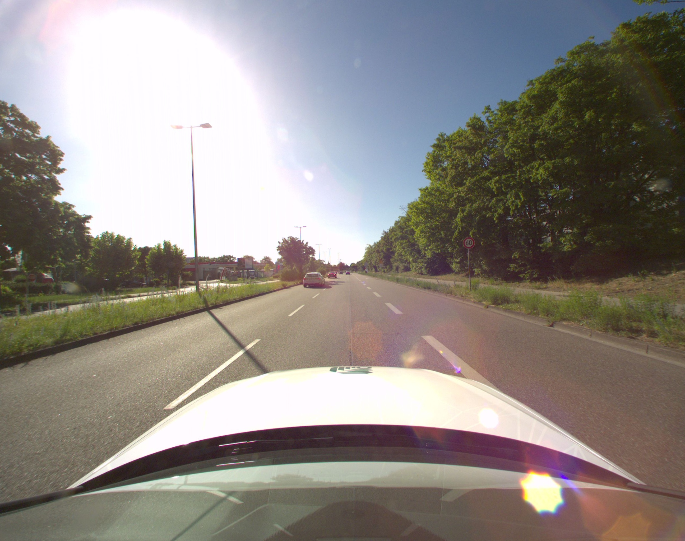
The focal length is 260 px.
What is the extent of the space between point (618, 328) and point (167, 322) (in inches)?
460

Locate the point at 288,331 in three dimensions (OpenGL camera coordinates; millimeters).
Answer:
(-1527, -1592, -6622)

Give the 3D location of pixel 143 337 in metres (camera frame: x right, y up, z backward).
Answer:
(-4.97, -1.65, -6.26)

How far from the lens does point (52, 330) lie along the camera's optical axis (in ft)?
18.9

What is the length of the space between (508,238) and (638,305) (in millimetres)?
14819

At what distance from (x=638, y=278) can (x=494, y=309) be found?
6.20 metres

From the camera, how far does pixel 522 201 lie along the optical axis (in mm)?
12984

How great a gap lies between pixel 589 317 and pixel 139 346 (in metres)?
9.76

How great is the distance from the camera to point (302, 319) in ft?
27.3

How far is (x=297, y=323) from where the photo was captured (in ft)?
24.9

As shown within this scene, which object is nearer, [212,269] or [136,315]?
[136,315]

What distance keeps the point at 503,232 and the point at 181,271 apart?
56.1 metres

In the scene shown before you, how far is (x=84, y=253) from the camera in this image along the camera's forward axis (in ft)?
81.4

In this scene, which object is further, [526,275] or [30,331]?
[526,275]

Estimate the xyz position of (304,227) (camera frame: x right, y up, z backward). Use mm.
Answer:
(-8332, 7832, -49354)

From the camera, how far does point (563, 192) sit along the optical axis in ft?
37.3

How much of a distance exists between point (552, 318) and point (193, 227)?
16.7 m

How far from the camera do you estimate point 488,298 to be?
947 cm

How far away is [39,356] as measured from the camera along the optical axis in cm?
483

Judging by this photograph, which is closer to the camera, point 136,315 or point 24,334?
point 24,334

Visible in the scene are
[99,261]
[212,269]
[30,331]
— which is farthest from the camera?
[212,269]

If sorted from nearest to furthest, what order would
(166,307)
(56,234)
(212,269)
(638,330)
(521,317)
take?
(638,330) → (521,317) → (166,307) → (56,234) → (212,269)

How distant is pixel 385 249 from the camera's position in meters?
64.7
